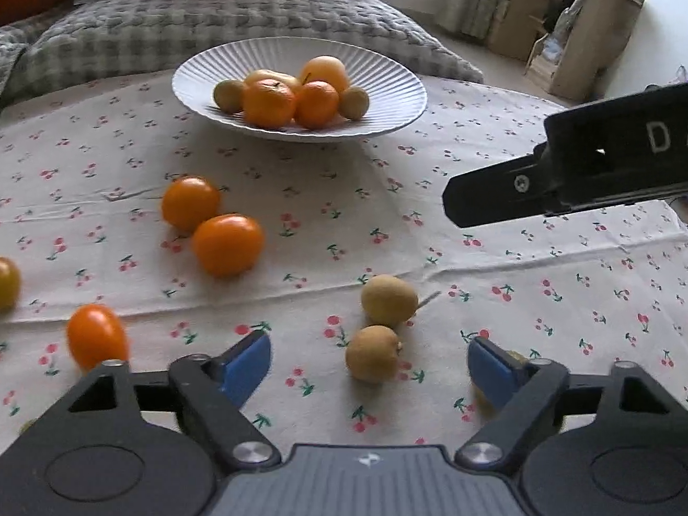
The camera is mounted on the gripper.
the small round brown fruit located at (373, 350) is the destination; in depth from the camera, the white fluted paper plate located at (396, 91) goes closer
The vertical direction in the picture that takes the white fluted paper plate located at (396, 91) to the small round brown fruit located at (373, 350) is down.
